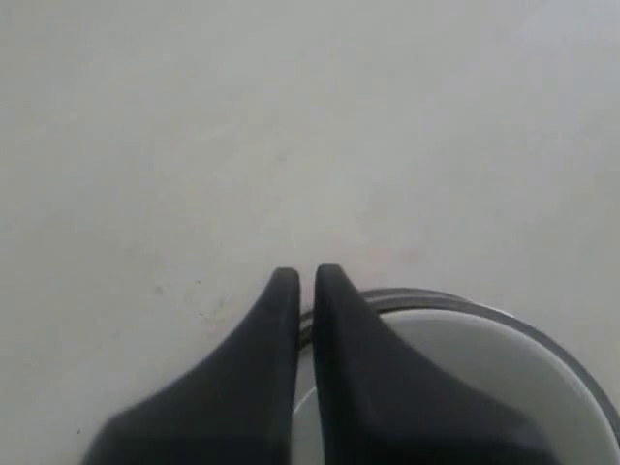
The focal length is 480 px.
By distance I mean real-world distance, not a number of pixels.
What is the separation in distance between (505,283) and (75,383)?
19.8cm

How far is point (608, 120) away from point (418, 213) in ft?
0.371

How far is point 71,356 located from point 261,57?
6.36 inches

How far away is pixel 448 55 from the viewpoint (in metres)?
0.245

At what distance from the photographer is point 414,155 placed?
235 mm

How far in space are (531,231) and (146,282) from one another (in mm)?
183

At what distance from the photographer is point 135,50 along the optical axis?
9.10 inches

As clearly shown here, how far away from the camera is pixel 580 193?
0.239 m

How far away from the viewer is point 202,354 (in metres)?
0.211

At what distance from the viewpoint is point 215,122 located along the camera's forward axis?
22.9 cm

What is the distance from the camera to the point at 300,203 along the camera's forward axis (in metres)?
0.226

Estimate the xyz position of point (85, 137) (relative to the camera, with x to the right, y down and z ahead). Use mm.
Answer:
(-103, -34, 222)

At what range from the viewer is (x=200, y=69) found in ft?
0.763

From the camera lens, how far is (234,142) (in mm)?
228

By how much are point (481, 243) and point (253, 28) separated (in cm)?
15.4

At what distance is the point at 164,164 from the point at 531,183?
0.178 meters

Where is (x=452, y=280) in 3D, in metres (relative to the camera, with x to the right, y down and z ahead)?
(0.068, 0.033, 0.226)

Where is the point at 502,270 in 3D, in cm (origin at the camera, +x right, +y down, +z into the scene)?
(9.3, 2.9, 22.9)
